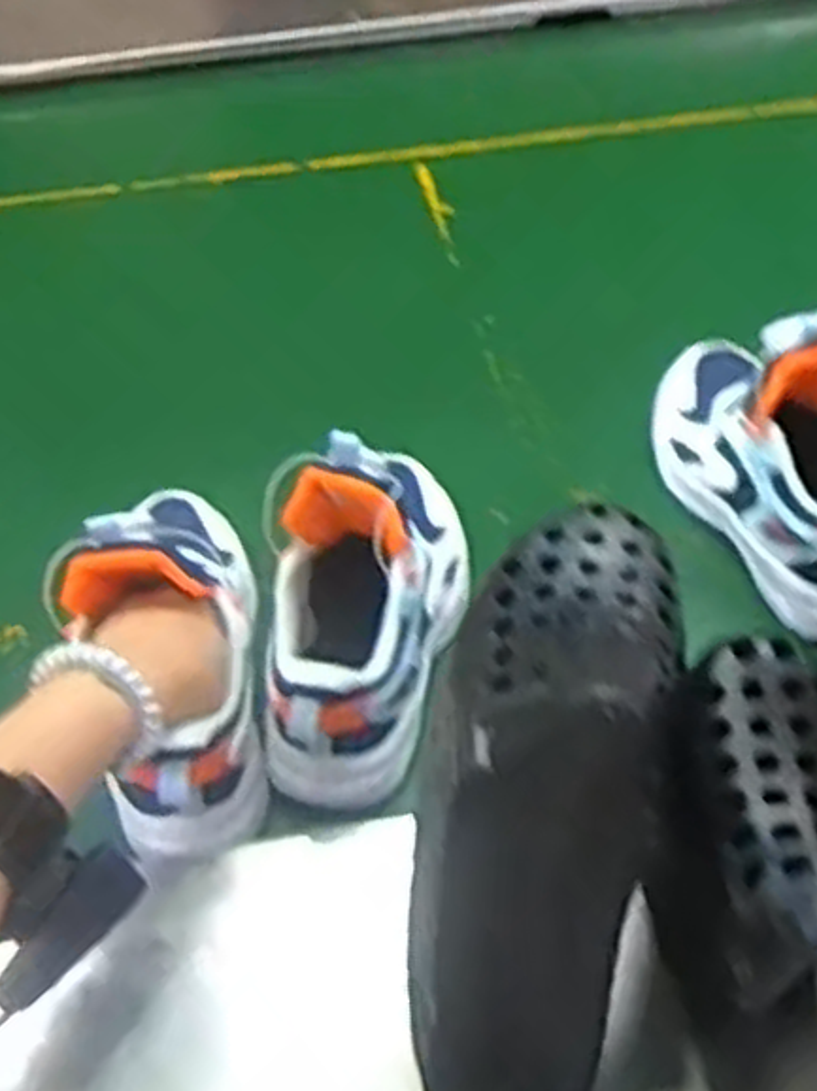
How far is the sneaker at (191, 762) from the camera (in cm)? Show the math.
Opposite edges: (112, 512), (225, 851)
Real size across the line of sight ≈ 17.8 cm
Size in pixels = √((225 − 112)² + (851 − 512)²) = 357 px
Focal length ≈ 1260 px
Distance from the camera = focal length × real size / size in pixels = 1260 × 17.8 / 357 = 62.8 cm
